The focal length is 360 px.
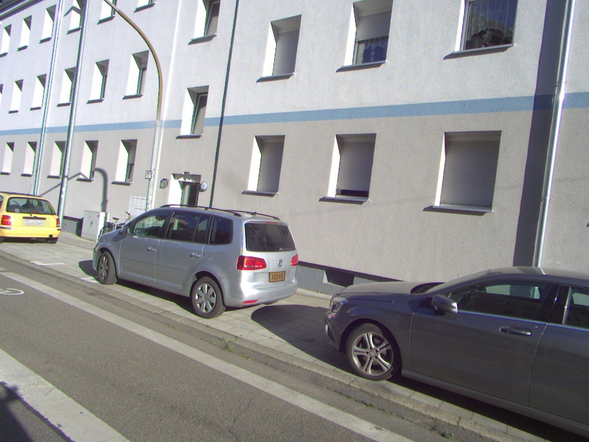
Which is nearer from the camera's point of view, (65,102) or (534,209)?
(534,209)

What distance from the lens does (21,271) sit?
26.1 ft

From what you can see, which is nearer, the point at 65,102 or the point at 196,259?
the point at 196,259

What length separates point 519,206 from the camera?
6331 mm

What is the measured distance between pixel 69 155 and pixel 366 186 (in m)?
13.0

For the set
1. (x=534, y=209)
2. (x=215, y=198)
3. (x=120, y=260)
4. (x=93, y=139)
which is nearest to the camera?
(x=534, y=209)

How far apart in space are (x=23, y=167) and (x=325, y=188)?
54.5 feet

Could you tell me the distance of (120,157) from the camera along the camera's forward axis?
45.4ft

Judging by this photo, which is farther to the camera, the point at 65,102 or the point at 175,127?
the point at 65,102

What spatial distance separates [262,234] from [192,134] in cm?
671

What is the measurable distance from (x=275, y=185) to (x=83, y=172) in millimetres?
9562

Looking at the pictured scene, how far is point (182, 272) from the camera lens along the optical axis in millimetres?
5967

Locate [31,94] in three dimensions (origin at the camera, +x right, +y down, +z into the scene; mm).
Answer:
(-12523, -5807, 18353)

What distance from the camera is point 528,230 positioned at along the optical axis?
6227 millimetres

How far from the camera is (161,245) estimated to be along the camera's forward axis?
6225 mm

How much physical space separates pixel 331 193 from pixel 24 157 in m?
16.9

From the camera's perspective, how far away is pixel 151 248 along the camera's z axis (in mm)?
6372

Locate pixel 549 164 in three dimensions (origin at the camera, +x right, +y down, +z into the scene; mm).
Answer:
(4457, -958, 6112)

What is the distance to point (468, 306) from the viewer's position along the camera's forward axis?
3508mm

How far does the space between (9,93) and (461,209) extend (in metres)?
23.0

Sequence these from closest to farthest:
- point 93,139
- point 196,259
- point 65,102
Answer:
point 196,259 < point 93,139 < point 65,102

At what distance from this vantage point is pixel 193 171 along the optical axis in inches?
452

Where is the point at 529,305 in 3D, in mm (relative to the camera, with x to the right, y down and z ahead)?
(2660, 919, 3935)
